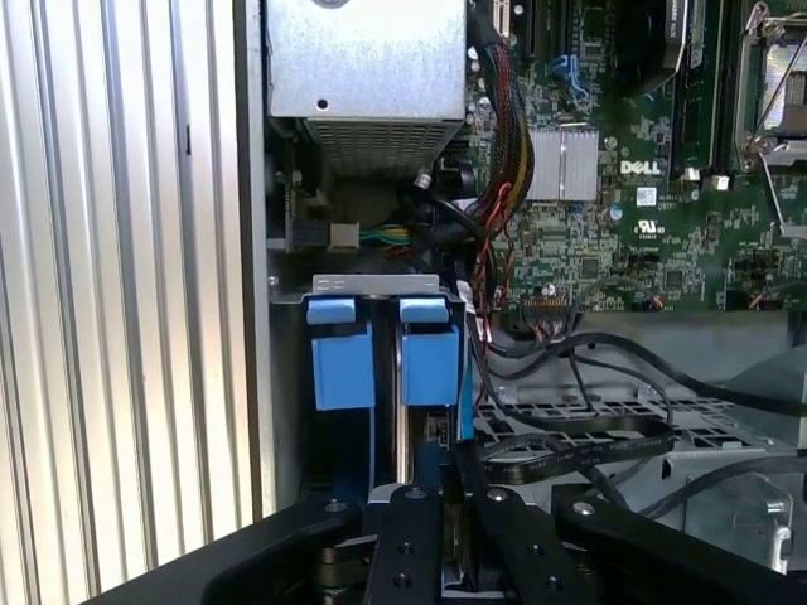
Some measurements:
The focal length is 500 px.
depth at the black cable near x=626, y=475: 25.6 cm.
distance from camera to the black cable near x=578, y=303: 32.0 cm.
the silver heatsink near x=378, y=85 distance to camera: 15.7 cm.
